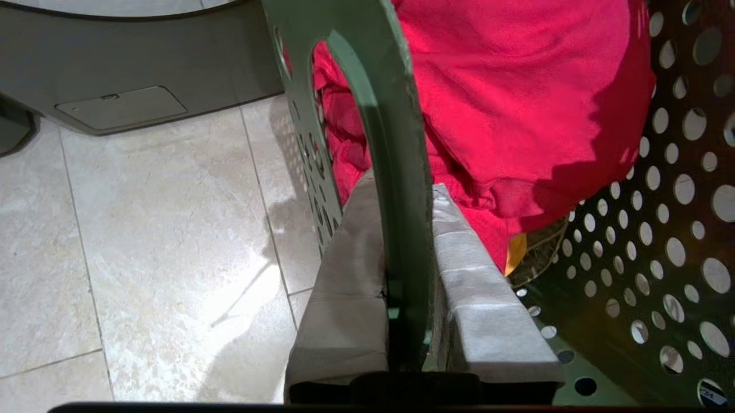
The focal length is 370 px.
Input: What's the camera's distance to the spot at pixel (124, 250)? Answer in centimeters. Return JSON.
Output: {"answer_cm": 71.0}
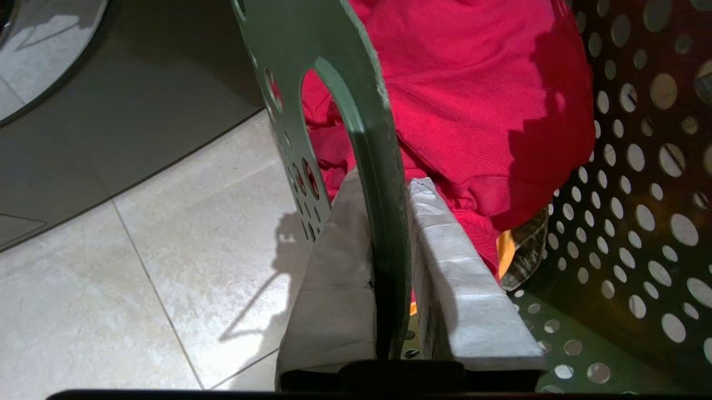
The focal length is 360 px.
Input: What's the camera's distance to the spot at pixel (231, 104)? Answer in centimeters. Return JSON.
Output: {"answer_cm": 68.5}
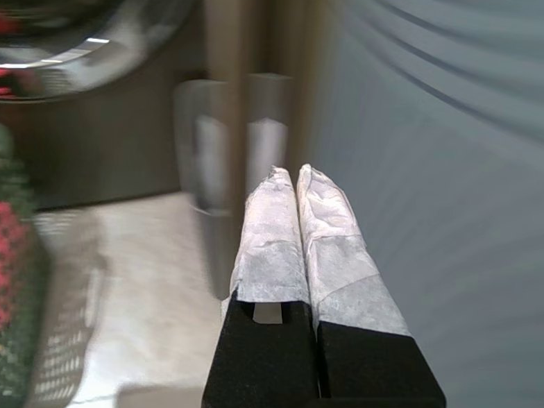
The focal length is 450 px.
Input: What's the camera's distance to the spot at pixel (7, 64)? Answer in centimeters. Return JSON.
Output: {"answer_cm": 61.7}
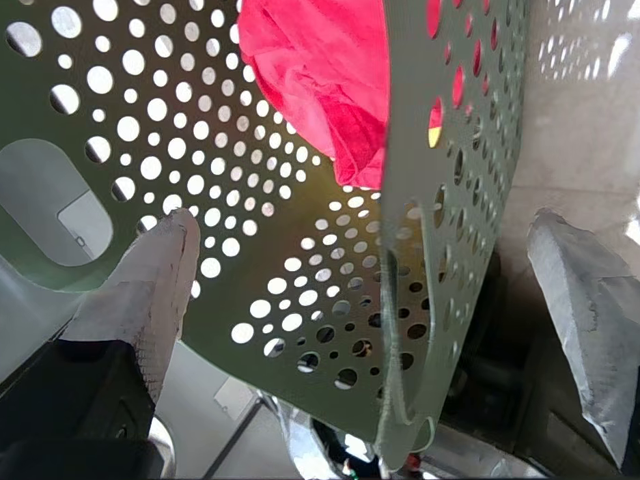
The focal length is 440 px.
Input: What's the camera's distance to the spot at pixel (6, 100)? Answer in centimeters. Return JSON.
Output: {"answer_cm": 27.3}
